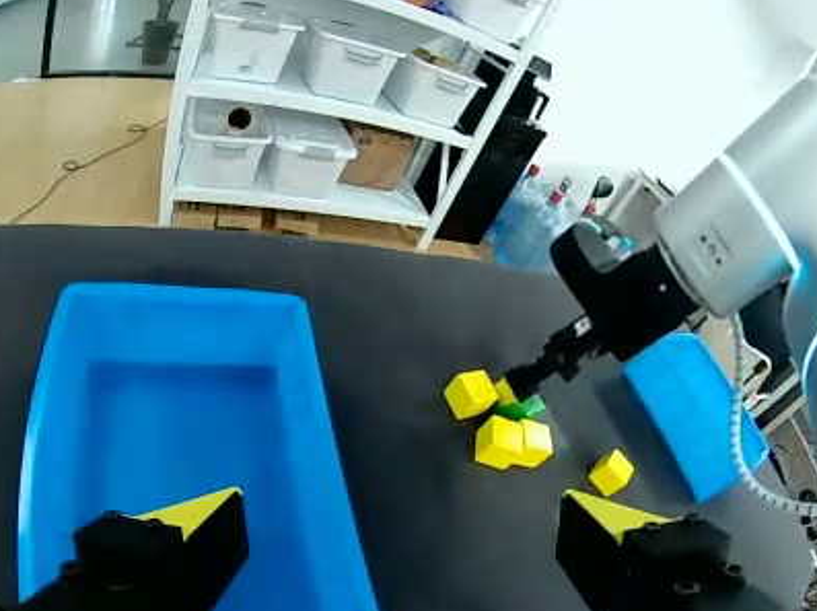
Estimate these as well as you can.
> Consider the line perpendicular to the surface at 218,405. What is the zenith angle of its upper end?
Approx. 1 degree
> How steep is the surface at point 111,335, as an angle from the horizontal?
Approx. 87 degrees
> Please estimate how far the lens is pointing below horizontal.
Approx. 37 degrees
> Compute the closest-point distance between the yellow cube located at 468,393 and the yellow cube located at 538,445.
Approx. 3 cm
